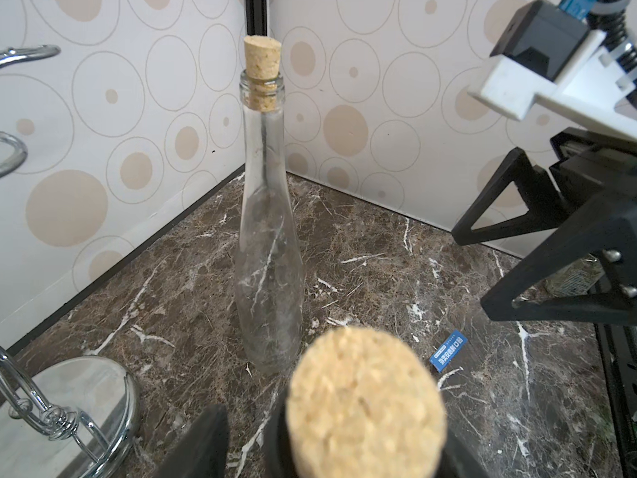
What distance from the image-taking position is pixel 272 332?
13.08 inches

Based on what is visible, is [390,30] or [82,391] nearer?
[82,391]

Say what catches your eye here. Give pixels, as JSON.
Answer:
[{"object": "cork", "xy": [364, 413]}, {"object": "clear corked bottle", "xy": [269, 258]}]

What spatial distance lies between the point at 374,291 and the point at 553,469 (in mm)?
284

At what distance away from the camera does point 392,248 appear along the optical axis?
1.859ft

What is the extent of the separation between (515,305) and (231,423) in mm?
317

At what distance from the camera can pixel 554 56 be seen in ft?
0.505

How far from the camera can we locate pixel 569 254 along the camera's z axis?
14.8cm

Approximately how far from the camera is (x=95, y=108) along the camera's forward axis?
415 mm

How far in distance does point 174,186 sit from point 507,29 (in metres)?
0.564

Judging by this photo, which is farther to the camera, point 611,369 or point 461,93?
point 461,93

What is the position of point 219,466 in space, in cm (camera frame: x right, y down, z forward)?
(-2.8, 6.0, 8.5)

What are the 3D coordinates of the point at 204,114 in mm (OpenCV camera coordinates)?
(-219, -224, 594)

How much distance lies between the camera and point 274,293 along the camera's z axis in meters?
0.297

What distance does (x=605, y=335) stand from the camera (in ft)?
1.557

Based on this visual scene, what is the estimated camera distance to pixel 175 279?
47.8 centimetres

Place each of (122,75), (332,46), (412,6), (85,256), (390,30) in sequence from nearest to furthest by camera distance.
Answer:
(122,75), (85,256), (412,6), (390,30), (332,46)

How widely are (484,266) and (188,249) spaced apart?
524 mm
